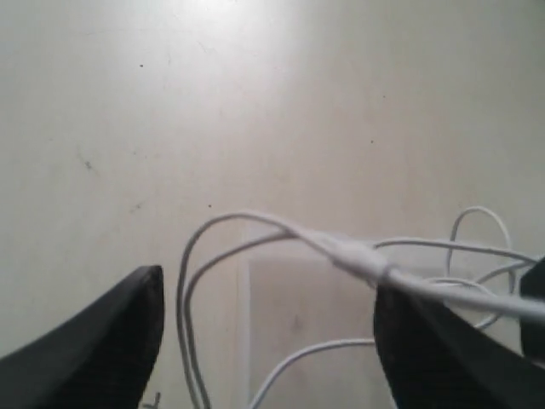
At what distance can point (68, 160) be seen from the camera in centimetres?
19.0

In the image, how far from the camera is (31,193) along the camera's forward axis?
7.00 inches

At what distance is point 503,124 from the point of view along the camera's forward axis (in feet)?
0.852

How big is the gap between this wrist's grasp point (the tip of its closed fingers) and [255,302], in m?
0.052

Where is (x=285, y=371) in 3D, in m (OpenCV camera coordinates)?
(0.005, 0.069, 0.157)

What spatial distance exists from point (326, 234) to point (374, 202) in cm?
3.5

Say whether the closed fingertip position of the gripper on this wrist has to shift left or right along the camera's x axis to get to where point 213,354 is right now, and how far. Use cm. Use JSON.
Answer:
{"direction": "left", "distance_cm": 2.3}

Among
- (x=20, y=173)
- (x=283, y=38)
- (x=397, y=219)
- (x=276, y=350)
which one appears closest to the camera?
(x=276, y=350)

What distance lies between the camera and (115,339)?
0.085 meters

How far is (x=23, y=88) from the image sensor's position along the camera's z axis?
0.682ft

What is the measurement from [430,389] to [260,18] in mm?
245

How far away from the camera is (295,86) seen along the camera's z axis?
245 millimetres

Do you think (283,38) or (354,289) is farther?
(283,38)

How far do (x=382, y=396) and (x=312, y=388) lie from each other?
0.027 metres

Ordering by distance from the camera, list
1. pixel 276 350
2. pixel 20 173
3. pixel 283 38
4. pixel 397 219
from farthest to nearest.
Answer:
pixel 283 38, pixel 397 219, pixel 20 173, pixel 276 350

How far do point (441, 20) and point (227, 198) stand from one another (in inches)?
9.04

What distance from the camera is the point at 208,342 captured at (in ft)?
0.517

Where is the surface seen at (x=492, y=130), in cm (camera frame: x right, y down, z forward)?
(13.3, -3.3, 25.4)

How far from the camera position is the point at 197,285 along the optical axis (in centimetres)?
16.9

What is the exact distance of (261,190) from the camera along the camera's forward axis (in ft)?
0.654

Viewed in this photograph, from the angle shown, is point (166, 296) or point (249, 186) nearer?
point (166, 296)

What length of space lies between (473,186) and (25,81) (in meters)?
0.237

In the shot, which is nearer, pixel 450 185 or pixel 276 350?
pixel 276 350

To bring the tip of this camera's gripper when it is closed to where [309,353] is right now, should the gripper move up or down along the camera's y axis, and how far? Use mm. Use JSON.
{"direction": "down", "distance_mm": 33}

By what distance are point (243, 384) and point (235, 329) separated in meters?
0.019

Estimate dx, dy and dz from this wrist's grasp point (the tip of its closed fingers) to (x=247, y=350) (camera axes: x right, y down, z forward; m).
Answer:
(-0.011, 0.030, 0.039)

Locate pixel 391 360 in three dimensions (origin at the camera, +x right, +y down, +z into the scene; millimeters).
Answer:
(30, 44, 107)
